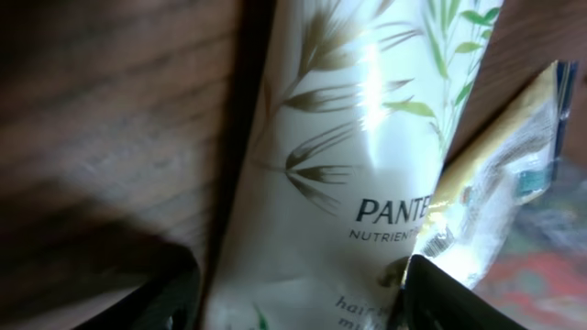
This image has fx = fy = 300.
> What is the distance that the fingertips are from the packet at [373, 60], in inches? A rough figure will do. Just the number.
3
